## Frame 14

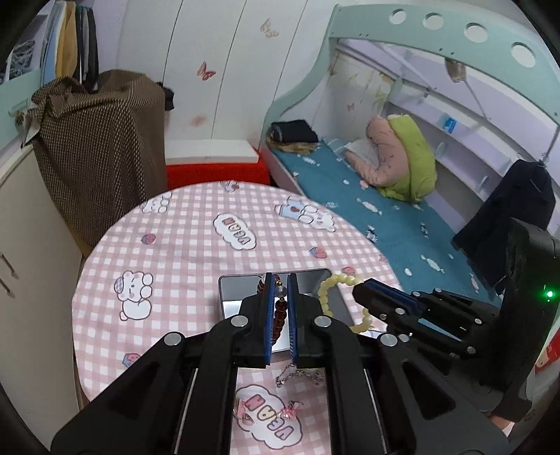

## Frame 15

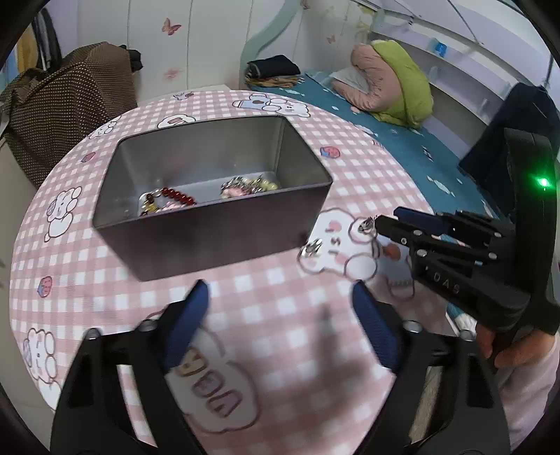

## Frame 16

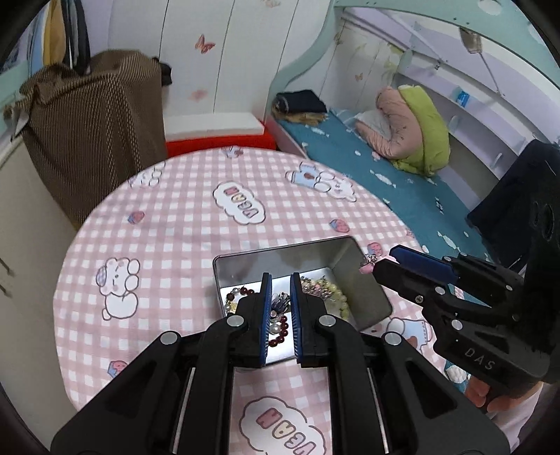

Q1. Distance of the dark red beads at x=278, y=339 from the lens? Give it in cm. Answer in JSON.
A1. {"answer_cm": 19.4}

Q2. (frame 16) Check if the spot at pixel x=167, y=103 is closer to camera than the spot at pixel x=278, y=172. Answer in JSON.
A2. {"answer": false}

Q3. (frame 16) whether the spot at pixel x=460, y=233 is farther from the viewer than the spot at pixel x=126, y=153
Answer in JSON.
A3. {"answer": true}

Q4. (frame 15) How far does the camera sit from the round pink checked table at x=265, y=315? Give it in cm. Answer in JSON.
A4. {"answer_cm": 13.7}

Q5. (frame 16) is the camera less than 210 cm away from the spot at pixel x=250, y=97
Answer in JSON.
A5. {"answer": true}

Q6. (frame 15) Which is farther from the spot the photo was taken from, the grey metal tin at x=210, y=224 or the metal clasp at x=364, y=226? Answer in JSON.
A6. {"answer": "metal clasp"}

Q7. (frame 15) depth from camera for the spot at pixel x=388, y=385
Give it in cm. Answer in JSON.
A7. {"answer_cm": 10.9}

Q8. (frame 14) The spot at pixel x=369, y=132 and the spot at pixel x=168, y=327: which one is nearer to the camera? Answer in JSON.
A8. {"answer": "spot at pixel x=168, y=327"}

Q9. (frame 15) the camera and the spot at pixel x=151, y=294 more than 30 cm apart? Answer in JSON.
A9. {"answer": false}

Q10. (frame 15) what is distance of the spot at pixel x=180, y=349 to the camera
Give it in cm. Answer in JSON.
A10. {"answer_cm": 7.0}

